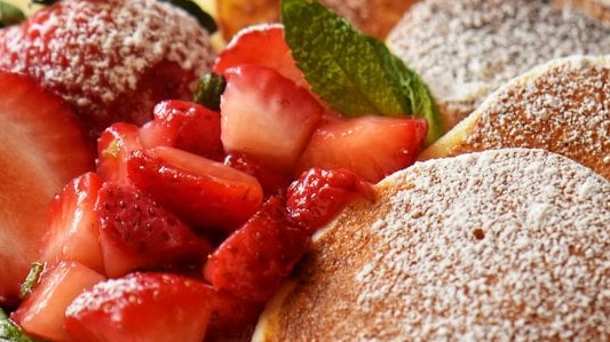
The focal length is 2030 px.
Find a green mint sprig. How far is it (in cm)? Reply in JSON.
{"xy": [354, 66], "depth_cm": 38.3}
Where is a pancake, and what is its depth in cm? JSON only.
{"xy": [454, 309], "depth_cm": 34.0}
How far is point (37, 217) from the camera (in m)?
0.371
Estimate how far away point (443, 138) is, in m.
0.377
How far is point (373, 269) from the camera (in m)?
0.350
